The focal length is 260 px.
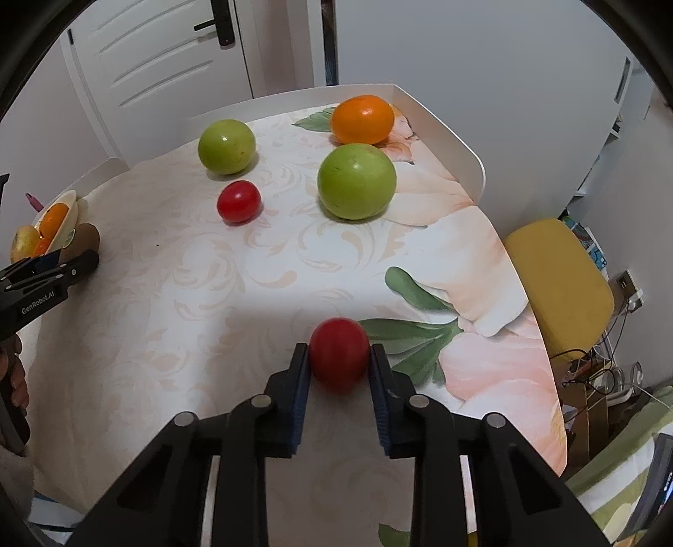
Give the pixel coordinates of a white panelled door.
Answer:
(160, 58)

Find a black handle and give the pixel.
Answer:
[221,23]

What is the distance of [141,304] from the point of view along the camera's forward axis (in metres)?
0.14

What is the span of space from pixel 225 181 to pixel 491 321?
0.24m

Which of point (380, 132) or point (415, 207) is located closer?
point (415, 207)

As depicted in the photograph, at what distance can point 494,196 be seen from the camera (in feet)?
1.90

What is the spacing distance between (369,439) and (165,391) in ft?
0.38

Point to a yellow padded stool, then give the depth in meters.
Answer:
[557, 282], 0.492 meters

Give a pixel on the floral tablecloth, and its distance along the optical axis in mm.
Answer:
(176, 286), 151 mm

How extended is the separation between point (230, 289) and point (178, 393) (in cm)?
7.1

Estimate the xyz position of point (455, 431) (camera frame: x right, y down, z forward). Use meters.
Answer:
(0.035, 0.042, 0.062)

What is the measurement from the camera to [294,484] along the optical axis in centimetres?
9.5

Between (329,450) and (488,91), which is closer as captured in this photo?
(329,450)

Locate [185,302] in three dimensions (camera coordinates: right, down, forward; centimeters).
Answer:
(-9.7, 1.0, 14.5)

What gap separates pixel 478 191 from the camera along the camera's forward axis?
0.526 feet

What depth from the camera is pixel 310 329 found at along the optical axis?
13.5cm

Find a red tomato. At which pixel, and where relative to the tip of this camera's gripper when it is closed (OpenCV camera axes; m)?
(338, 353), offset (-0.001, -0.009, -0.025)

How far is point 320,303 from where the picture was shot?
0.466 ft

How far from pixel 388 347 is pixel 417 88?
40.1cm

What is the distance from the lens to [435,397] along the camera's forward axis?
114 mm

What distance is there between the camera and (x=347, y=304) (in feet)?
0.46

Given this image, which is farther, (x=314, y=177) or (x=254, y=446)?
(x=314, y=177)
